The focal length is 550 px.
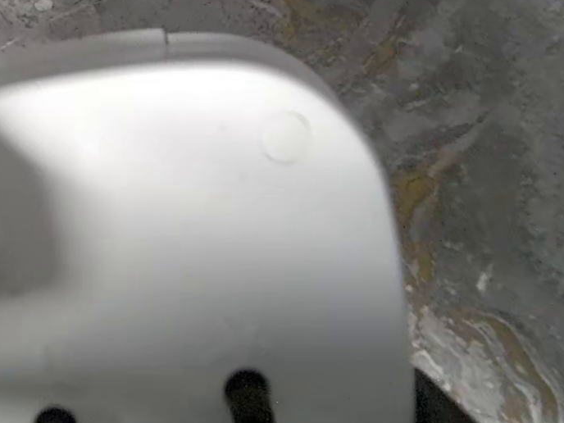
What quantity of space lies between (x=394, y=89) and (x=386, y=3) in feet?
0.08

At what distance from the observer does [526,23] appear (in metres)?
0.17

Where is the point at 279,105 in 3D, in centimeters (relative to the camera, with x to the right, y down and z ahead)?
(-0.1, -1.5, 8.3)

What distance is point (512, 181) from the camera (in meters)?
0.17

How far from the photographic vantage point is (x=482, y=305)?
0.18 m

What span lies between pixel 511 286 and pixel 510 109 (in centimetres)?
4.5

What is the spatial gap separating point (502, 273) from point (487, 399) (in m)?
0.03

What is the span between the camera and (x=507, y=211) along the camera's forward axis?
0.573 feet

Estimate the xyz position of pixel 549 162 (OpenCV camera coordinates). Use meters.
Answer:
(0.068, -0.015, 0.174)

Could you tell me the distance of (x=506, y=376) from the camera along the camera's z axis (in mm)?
181

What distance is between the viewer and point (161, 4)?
16.1cm

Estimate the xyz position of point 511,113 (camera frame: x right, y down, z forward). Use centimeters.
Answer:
(6.0, -2.7, 17.1)

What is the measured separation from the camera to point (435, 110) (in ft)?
0.56

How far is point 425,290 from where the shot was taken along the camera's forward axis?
17.7cm

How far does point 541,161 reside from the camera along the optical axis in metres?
0.17
